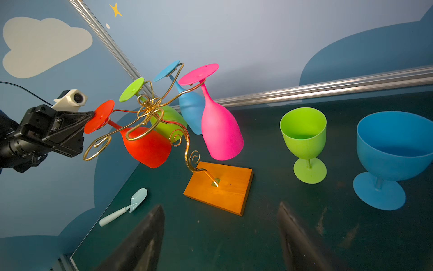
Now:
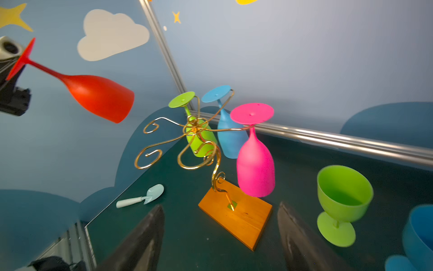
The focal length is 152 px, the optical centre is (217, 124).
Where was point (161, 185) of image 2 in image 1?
[144, 189]
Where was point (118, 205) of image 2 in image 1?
[102, 223]
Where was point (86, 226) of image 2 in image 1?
[71, 257]
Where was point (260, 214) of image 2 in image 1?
[242, 180]
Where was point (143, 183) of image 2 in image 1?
[126, 193]
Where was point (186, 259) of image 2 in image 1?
[180, 247]
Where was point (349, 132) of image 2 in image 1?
[307, 81]
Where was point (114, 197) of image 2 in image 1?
[97, 217]
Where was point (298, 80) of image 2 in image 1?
[250, 43]
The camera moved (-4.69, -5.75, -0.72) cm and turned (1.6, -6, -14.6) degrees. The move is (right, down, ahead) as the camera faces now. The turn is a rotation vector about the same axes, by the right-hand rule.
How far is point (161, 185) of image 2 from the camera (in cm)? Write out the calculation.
Match in image 1: (144, 189)
Lens distortion: small, but non-square pixels can throw off triangulation
Depth ≈ 66.0 cm
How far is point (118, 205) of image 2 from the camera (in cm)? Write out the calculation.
Match in image 1: (102, 223)
Lens distortion: small, but non-square pixels can throw off triangulation
Depth ≈ 63.4 cm
